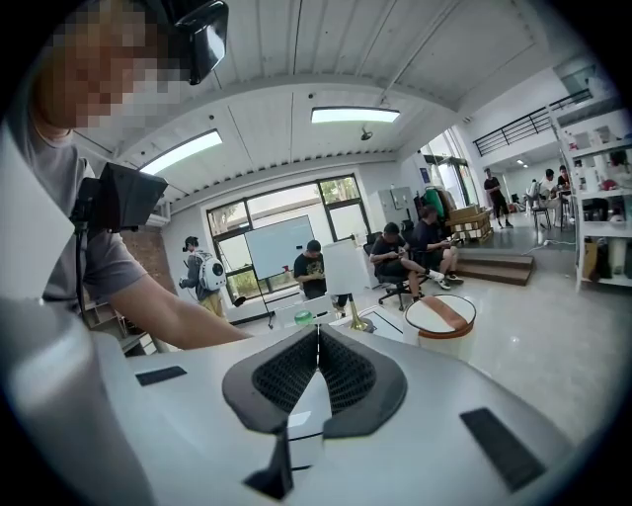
**Say the depth of the whiteboard at pixel <277, 246>.**
Its depth is about 264 centimeters.

**Depth check: which is nearer the camera, the point at <324, 166> or the round stool at pixel <439, 317>?**
It's the round stool at pixel <439, 317>.

**Check which of the point at <406, 154> and the point at <448, 279> is farther from the camera.**
The more distant is the point at <406, 154>.

